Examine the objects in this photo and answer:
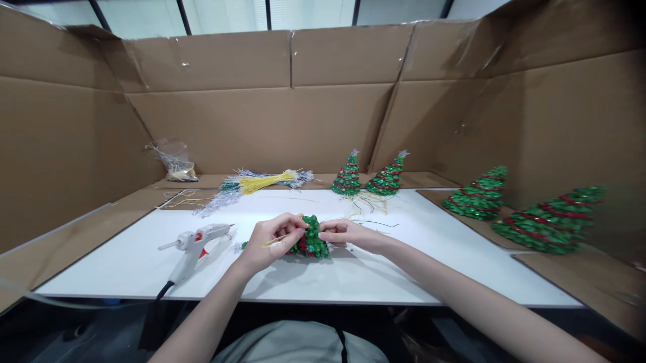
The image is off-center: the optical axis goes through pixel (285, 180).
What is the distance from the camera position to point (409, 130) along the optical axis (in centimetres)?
62.4

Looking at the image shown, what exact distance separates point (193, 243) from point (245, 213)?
0.633 ft

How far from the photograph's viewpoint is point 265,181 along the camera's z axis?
0.602 m

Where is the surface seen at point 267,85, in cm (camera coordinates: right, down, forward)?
(-6.1, -43.7, 54.9)

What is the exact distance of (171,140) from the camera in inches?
26.70

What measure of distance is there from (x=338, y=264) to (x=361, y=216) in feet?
0.619

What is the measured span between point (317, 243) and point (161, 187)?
0.690 m

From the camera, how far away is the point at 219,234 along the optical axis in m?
0.329

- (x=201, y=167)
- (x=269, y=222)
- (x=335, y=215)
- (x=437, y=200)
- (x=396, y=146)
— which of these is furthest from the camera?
(x=201, y=167)

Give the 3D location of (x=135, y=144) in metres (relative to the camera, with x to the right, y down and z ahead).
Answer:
(-0.573, -0.184, 0.607)

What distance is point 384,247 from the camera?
25.4cm

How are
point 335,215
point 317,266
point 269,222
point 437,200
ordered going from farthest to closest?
1. point 437,200
2. point 335,215
3. point 317,266
4. point 269,222

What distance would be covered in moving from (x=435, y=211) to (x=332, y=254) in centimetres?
35.7

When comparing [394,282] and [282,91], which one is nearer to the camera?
[394,282]

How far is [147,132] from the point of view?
651 millimetres

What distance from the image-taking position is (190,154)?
0.709m

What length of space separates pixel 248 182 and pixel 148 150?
1.566 ft

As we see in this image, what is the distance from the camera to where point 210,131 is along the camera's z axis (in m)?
0.655

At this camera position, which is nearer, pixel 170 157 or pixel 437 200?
pixel 437 200

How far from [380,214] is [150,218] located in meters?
0.644

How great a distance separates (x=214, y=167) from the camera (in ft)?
2.446

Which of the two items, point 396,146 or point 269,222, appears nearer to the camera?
point 269,222

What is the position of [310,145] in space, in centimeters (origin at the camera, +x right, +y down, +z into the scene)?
(10.9, -19.2, 66.5)
